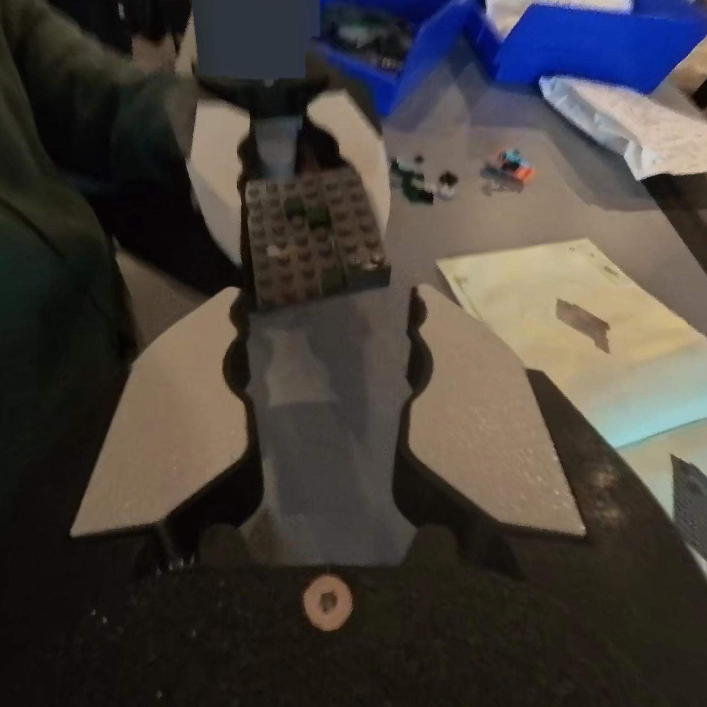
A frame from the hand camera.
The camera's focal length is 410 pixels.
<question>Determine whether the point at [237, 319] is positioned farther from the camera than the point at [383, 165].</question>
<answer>no</answer>
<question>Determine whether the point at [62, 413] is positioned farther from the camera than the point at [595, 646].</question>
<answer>yes</answer>
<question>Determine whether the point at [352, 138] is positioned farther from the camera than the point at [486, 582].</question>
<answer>yes</answer>
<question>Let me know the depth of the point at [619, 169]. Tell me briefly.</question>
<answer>Approximately 0.500 metres.</answer>
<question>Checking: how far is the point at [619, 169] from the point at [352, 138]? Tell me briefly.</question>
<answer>Roughly 0.467 metres in a straight line.</answer>
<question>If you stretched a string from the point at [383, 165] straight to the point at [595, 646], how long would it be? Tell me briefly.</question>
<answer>~0.180 metres</answer>
